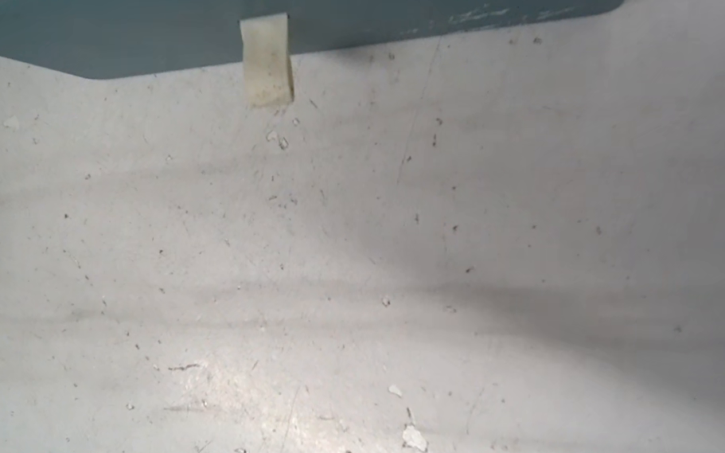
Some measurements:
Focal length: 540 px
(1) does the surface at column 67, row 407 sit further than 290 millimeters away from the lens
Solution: no
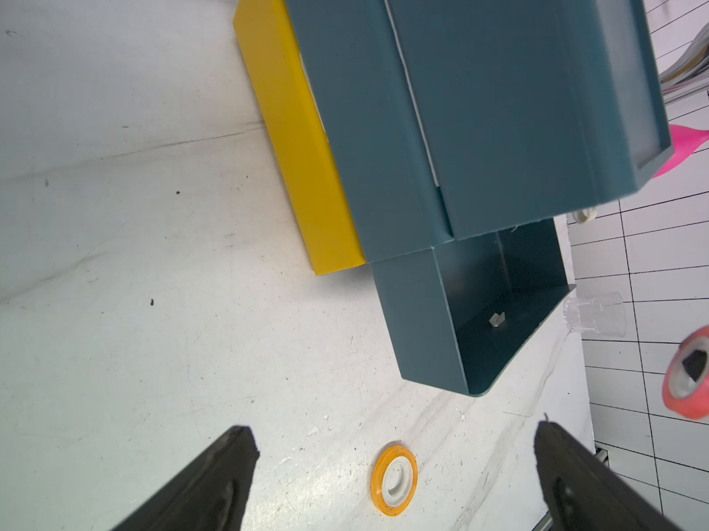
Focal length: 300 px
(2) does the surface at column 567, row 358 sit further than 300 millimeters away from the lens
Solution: yes
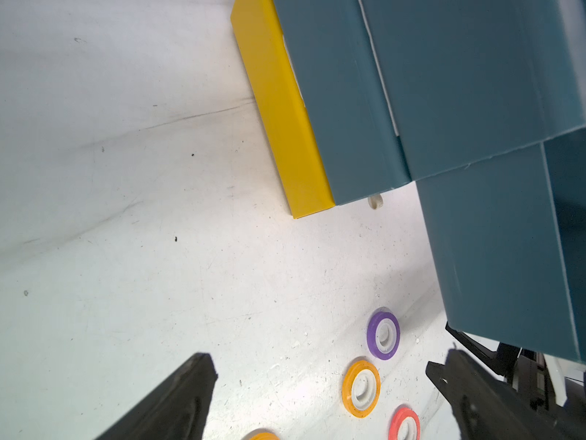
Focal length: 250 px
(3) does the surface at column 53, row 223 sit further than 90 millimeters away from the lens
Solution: yes
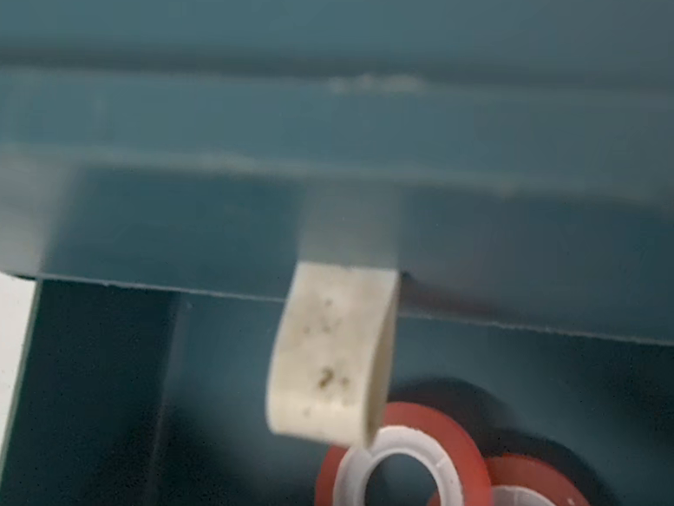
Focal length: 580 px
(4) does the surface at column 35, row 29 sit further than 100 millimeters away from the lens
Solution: no
